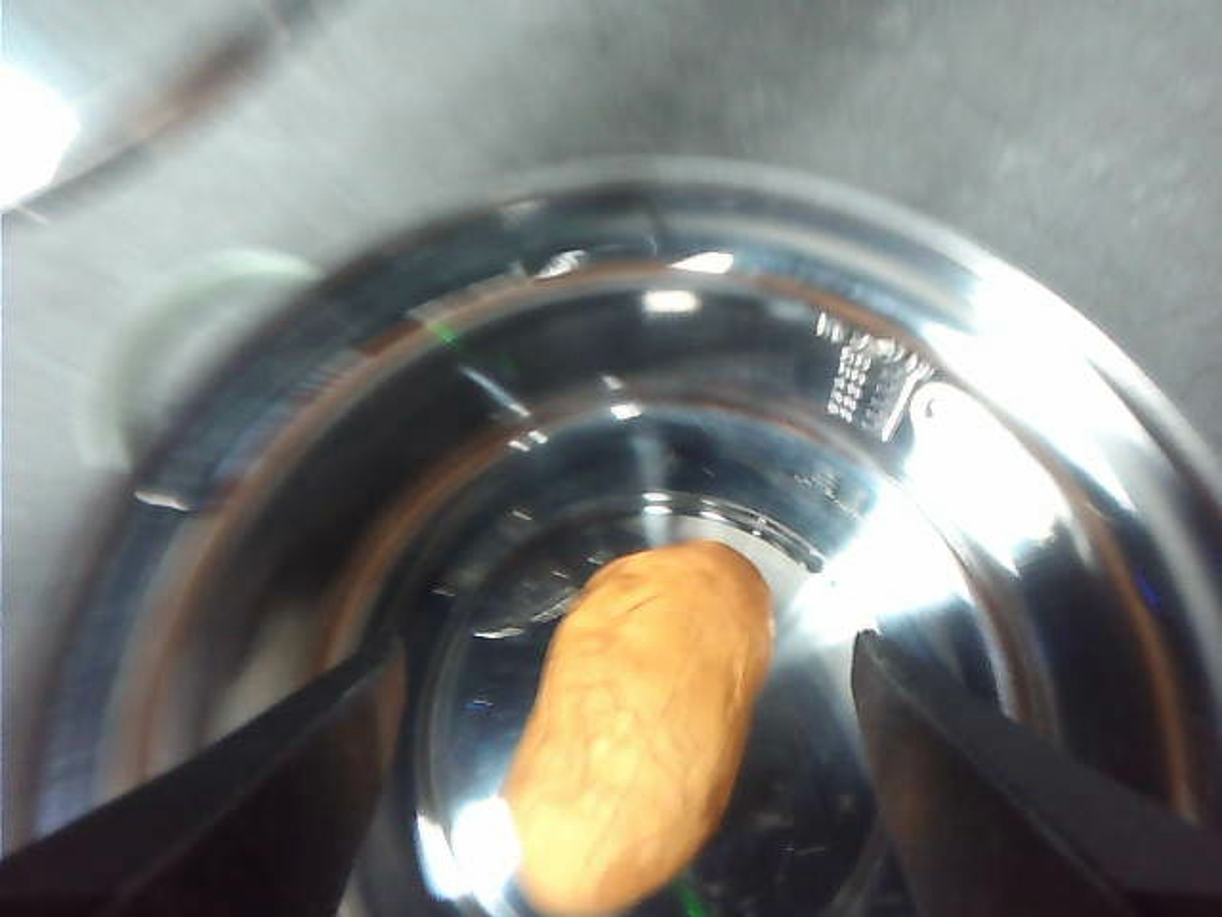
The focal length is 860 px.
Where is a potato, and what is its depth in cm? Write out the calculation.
Location: (631, 749)
Edge pixels: (537, 696), (739, 762)
Size in the image = sqrt((739 - 537)^2 + (762 - 696)^2) = 213 px
True size: about 4.7 cm
Distance = focal length * true size / size in the image = 860 * 4.7 / 213 = 19.0 cm
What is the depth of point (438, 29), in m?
0.39
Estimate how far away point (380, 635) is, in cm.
25.1
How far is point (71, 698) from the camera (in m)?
0.18
